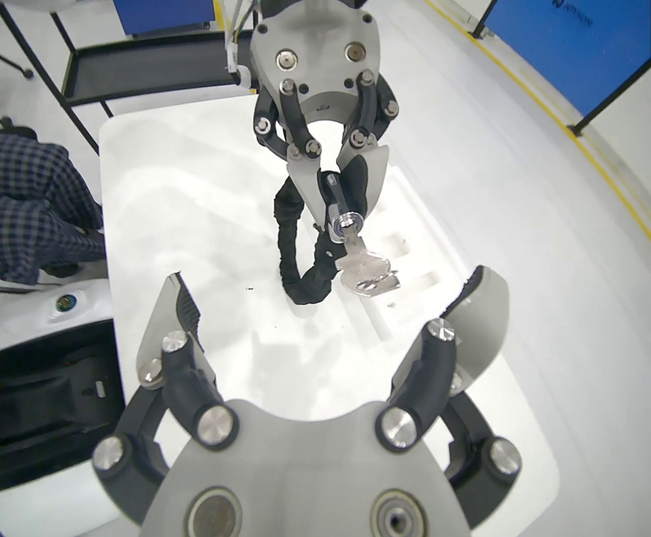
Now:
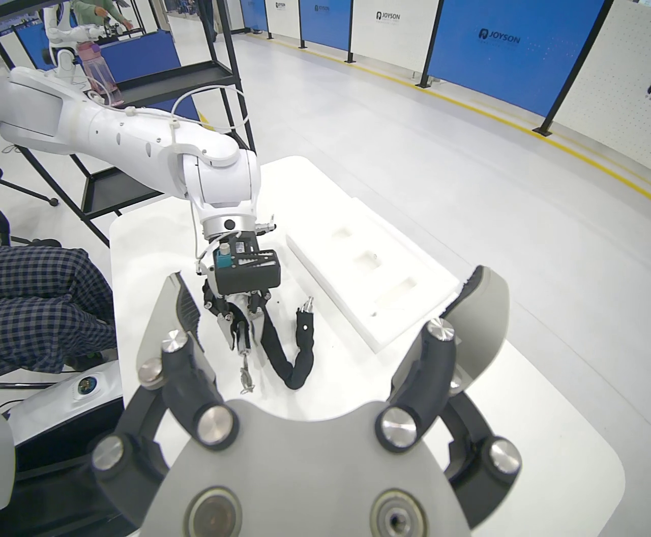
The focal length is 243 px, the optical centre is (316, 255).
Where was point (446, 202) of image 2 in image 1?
[462, 179]
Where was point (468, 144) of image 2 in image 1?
[502, 121]
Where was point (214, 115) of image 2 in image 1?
[230, 0]
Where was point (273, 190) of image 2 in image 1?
hidden
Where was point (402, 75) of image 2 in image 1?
[456, 15]
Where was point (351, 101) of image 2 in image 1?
[393, 29]
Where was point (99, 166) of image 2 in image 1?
[85, 37]
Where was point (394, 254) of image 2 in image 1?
[423, 243]
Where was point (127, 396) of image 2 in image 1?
[121, 340]
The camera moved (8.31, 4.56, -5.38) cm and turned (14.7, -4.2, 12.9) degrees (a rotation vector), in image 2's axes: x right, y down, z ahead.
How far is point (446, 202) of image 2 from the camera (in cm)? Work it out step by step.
Match in image 1: (462, 179)
Lens distortion: too large to triangulate
Estimated depth: about 154.3 cm
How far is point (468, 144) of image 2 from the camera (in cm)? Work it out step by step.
Match in image 1: (502, 121)
Lens distortion: too large to triangulate
Estimated depth: about 200.5 cm
